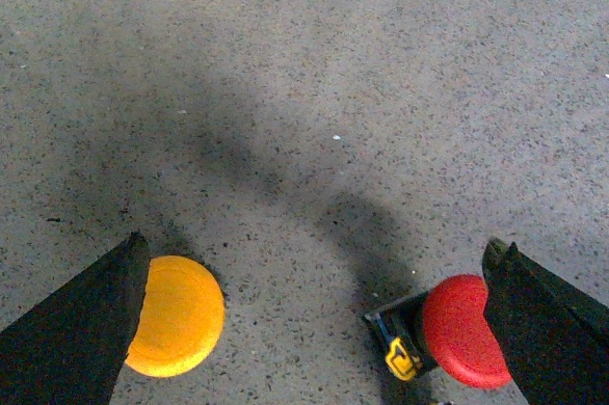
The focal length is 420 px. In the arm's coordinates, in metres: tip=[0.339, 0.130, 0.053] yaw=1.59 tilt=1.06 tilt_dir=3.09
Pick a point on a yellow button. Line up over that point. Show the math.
Yellow button: at (183, 314)
Spot straight below the gripper: (257, 328)
Gap right in the picture ~ -0.033 m
Gap up in the picture ~ -0.006 m (measured parallel to the ground, though from here the point appears above the landing spot)
Picture right, in the arm's axes = (cos(yaw), sin(yaw)) = (cos(1.59), sin(1.59)) = (-0.019, 1.000)
Picture up, in the arm's axes = (-sin(yaw), cos(yaw)) = (-1.000, -0.019)
Move = gap right * picture right + gap up * picture up = -0.033 * (-0.019, 1.000) + (-0.006) * (-1.000, -0.019) = (0.007, -0.033) m
Target = tip + move = (0.339, 0.130) + (0.007, -0.033) = (0.346, 0.097) m
Length of the move = sqrt(0.007**2 + (-0.033)**2) = 0.034 m
Lined up already (within 0.02 m)? 0.034 >= 0.02, so no
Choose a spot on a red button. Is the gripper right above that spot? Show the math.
Red button: at (461, 343)
Spot straight below the gripper: (257, 328)
Gap right in the picture ~ 0.065 m
Gap up in the picture ~ -0.013 m
Picture right, in the arm's axes = (cos(yaw), sin(yaw)) = (cos(1.59), sin(1.59)) = (-0.019, 1.000)
Picture up, in the arm's axes = (-sin(yaw), cos(yaw)) = (-1.000, -0.019)
Move = gap right * picture right + gap up * picture up = 0.065 * (-0.019, 1.000) + (-0.013) * (-1.000, -0.019) = (0.012, 0.065) m
Target = tip + move = (0.339, 0.130) + (0.012, 0.065) = (0.351, 0.195) m
Length of the move = sqrt(0.012**2 + 0.065**2) = 0.066 m
Lined up (within 0.02 m)? 0.066 >= 0.02, so no
